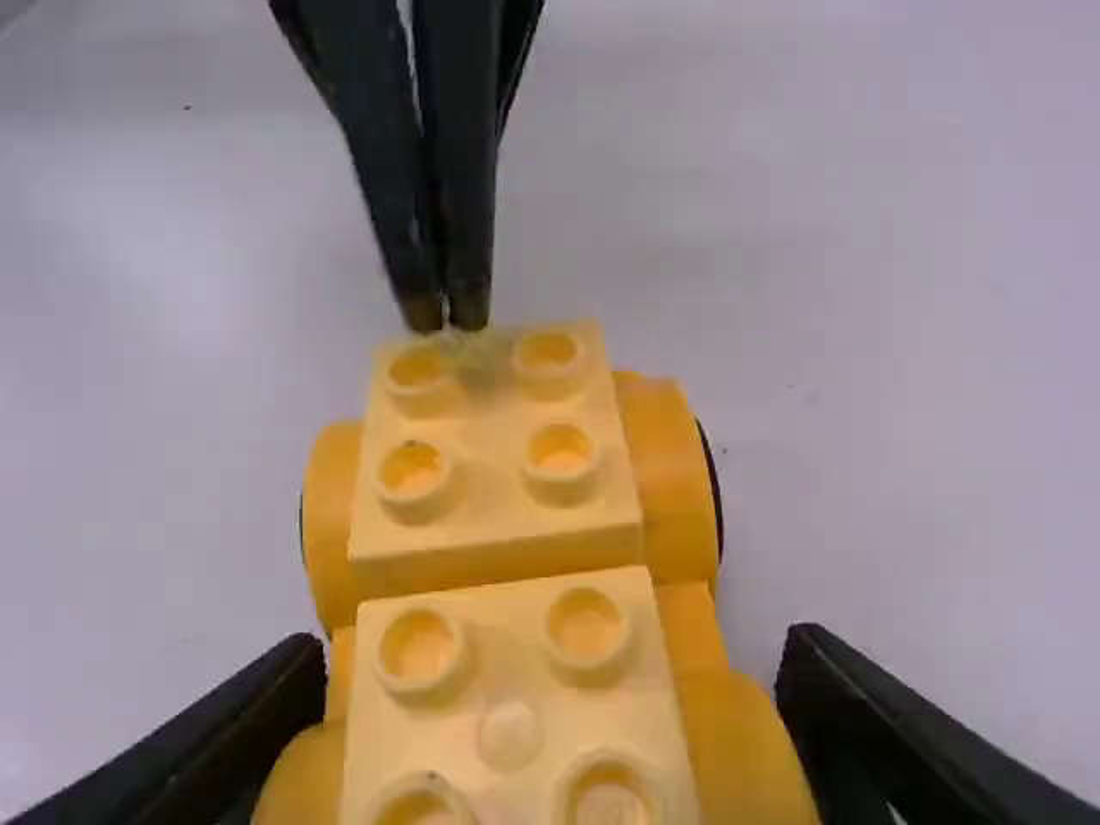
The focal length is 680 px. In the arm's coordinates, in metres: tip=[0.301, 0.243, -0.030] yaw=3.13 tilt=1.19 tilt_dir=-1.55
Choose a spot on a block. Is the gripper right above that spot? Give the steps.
Block: at (513, 703)
Spot straight below the gripper: (557, 667)
Offset right in the image ≈ -0.002 m
Offset up in the image ≈ -0.015 m
Image right, in the arm's axes = (cos(yaw), sin(yaw)) = (cos(3.13), sin(3.13)) = (-1.000, 0.012)
Image up, in the arm's axes = (-sin(yaw), cos(yaw)) = (-0.012, -1.000)
Move = offset right × image right + offset up × image up = -0.002 × (-1.000, 0.012) + (-0.015) × (-0.012, -1.000) = (0.002, 0.015) m
New position = tip + move = (0.301, 0.243) + (0.002, 0.015) = (0.303, 0.258) m
Length of the move = √(0.002² + 0.015²) = 0.015 m
Lined up (within 0.02 m)? 0.015 < 0.02, so yes
